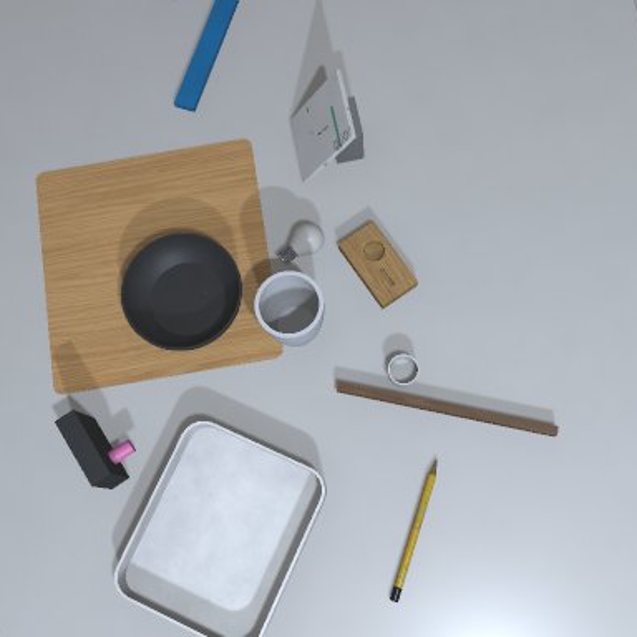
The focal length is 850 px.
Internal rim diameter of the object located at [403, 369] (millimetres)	30 mm
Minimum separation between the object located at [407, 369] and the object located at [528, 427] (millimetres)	9 mm
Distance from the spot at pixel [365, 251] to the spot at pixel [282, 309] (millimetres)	111 mm
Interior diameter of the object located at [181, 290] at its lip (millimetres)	124 mm
